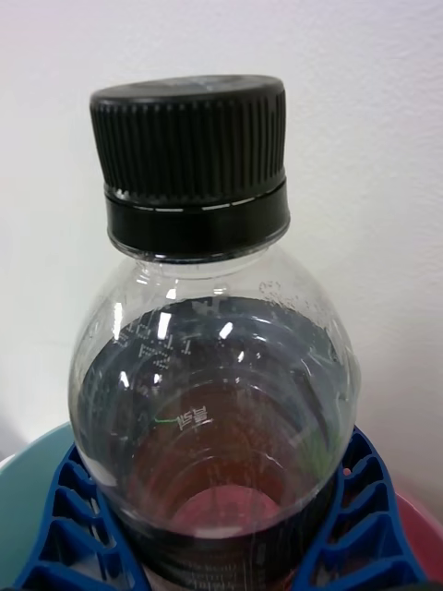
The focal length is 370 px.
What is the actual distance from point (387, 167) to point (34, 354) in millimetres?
438

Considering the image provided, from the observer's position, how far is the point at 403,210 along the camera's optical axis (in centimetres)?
15.3

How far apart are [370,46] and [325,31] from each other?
1.9 cm

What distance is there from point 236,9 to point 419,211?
0.117 meters

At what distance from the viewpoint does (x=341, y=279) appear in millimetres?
181

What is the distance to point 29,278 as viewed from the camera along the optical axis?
1.199 ft

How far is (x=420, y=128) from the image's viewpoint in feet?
0.462

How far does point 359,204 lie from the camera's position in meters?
0.162

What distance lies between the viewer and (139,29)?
182 millimetres

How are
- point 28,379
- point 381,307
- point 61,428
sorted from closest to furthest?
1. point 381,307
2. point 61,428
3. point 28,379

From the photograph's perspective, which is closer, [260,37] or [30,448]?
[260,37]

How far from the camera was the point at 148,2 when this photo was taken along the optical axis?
0.173 meters

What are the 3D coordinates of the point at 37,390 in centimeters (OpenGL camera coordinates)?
(-24.7, -12.6, -49.4)

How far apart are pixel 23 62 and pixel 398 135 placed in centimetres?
23.9

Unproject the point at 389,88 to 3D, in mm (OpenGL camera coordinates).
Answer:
(68, 82, -141)

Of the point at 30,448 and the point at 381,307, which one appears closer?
the point at 381,307

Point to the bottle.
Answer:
[215, 406]

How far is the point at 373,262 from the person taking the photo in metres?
0.168
